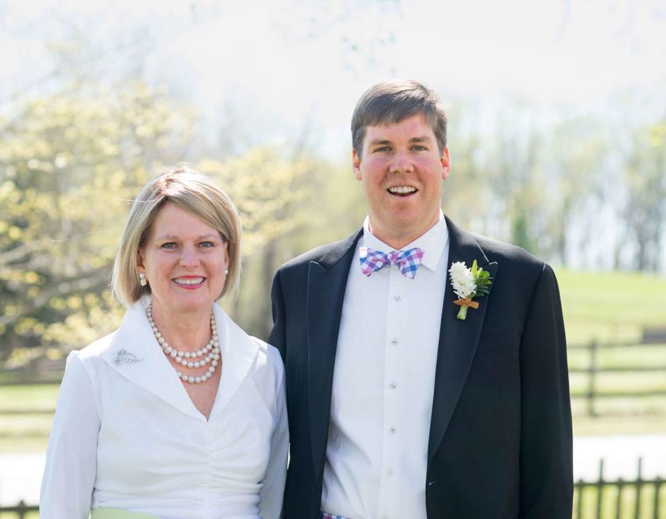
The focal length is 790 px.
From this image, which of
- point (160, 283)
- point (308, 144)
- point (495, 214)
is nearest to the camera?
point (160, 283)

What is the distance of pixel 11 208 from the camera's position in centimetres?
1131

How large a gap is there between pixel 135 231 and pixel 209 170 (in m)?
10.0

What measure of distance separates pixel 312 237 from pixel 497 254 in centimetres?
2149

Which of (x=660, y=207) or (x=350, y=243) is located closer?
(x=350, y=243)

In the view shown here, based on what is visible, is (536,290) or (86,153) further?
(86,153)

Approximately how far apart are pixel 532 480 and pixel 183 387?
1.40 m

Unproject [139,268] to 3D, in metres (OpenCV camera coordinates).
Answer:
(-0.78, 0.04, 3.20)

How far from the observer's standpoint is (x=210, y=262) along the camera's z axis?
3.09m

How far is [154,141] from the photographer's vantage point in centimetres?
1425

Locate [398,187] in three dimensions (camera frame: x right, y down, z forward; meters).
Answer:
(0.27, -0.29, 3.25)

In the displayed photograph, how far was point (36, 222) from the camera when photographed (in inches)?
528

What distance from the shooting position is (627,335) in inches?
1139

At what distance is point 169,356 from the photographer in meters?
3.13

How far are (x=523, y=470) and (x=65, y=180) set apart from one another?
1512cm

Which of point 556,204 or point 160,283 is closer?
point 160,283

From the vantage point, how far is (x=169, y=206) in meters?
3.09

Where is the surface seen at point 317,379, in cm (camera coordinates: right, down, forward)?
(-6, 48, 320)

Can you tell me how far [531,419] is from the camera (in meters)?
3.09

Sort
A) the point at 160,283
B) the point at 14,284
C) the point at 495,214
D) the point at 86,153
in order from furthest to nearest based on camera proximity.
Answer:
the point at 495,214 → the point at 14,284 → the point at 86,153 → the point at 160,283

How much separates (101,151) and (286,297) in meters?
11.0

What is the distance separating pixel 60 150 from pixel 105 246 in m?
2.15

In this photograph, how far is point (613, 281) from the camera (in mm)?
33281
